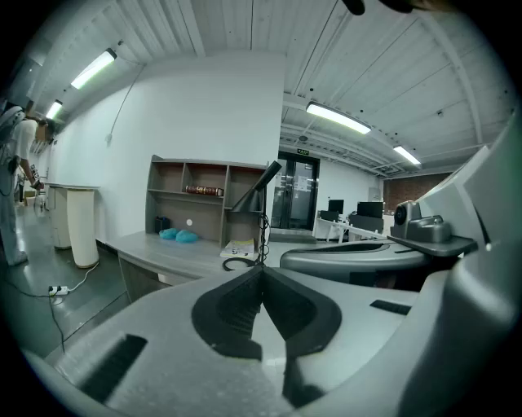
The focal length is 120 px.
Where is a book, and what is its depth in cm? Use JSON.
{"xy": [236, 248], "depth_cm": 77.8}
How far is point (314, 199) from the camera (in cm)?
359.9
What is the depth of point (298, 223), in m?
3.608
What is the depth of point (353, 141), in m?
2.572
